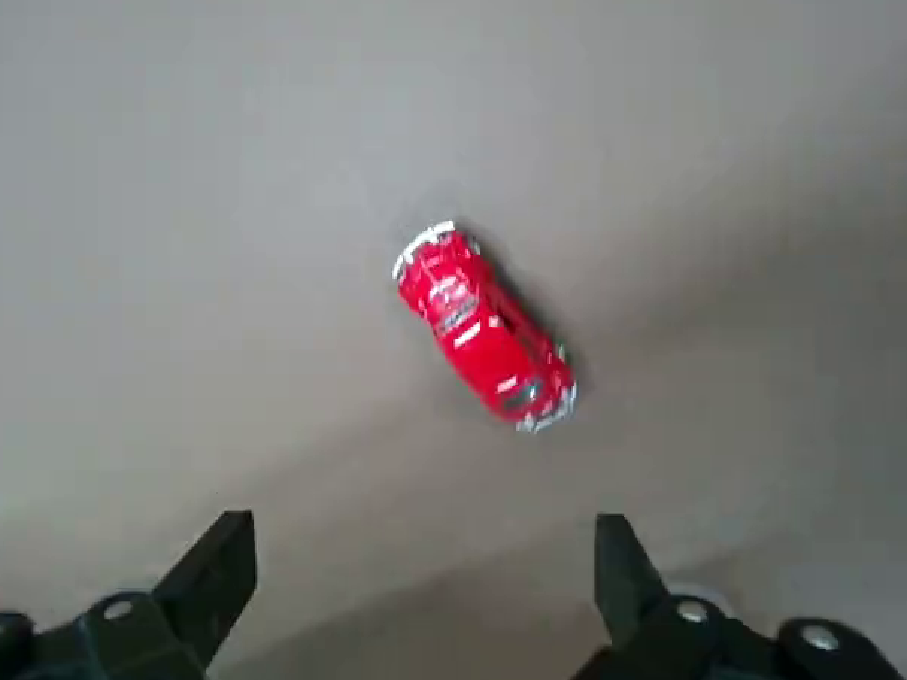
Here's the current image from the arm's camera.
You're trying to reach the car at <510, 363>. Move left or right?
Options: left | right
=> right
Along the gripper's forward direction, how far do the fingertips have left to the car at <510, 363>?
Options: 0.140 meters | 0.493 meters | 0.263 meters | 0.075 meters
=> 0.140 meters
